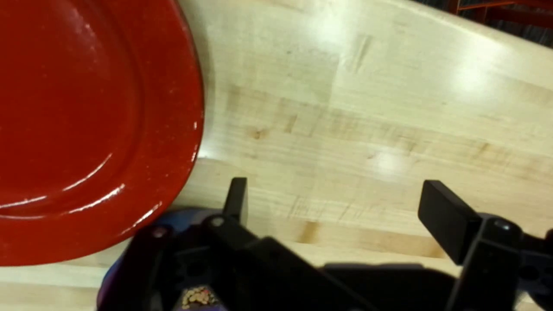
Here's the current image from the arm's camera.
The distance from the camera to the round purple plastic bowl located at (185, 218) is 9 in.
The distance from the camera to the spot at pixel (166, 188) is 8 in.
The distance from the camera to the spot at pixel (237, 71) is 8 in.
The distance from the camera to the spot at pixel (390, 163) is 10 in.
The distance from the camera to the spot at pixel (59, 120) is 8 in.
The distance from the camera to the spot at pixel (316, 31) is 8 in.
